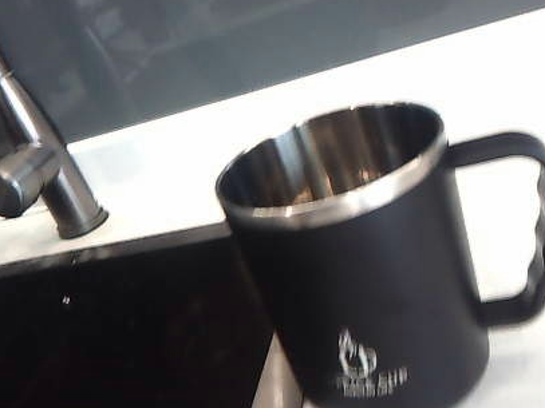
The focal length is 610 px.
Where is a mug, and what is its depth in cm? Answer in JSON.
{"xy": [371, 276], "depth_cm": 19.9}
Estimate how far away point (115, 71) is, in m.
0.540
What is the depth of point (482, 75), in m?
0.449
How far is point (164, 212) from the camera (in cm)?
51.2
